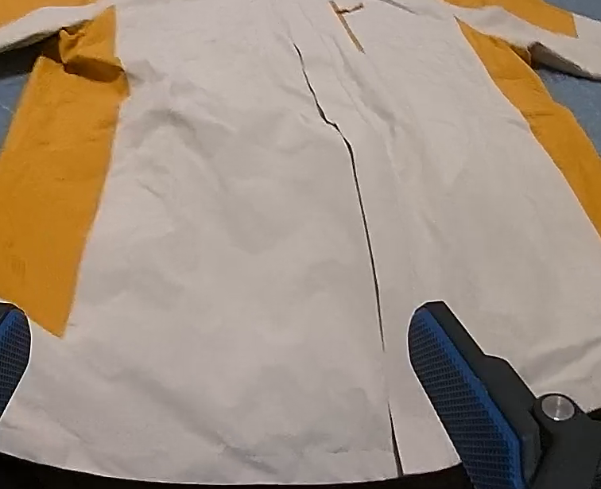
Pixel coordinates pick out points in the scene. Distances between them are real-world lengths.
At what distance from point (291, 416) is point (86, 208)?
0.21m

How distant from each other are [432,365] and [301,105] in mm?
377

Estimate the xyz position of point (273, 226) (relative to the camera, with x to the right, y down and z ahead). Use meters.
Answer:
(-0.019, -0.013, 0.351)

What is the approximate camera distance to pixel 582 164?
45.2cm

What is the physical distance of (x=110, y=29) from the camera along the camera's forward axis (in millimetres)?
465

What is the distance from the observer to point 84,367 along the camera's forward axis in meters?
0.27

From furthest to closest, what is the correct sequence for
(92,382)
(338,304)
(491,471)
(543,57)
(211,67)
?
(543,57)
(211,67)
(338,304)
(92,382)
(491,471)

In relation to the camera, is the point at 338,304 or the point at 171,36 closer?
the point at 338,304

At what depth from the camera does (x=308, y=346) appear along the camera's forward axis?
302 millimetres

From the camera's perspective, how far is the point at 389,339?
12.27 inches

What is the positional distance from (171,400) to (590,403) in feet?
0.97

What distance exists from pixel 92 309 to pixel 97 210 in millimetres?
83

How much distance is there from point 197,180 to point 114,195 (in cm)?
6.5

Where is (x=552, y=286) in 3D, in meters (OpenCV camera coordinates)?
(0.203, 0.040, 0.359)

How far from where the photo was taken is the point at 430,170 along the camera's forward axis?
1.336 ft

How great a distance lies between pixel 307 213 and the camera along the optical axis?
360 mm

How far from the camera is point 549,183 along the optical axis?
43.0cm

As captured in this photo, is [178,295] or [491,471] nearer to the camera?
[491,471]

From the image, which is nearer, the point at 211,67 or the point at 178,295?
the point at 178,295

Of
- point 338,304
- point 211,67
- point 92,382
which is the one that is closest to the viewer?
point 92,382

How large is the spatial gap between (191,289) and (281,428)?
10.9 centimetres

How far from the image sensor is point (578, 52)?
0.63 metres

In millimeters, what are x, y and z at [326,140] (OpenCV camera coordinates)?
(22, -86, 402)
